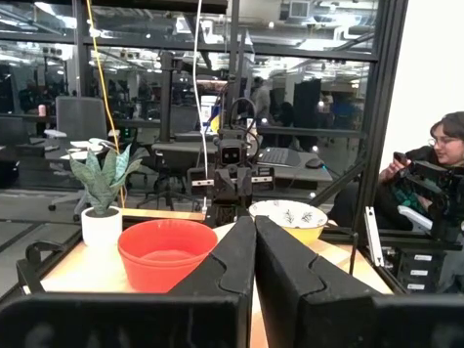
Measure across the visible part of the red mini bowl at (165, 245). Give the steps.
Real size ≈ 12.0 cm
Edges: (124, 266), (216, 237)
Apparent size = √((216 - 124)² + (266 - 237)²) = 96 px
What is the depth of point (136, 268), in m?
0.364
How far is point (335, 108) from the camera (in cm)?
357.5
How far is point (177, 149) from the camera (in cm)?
145.4
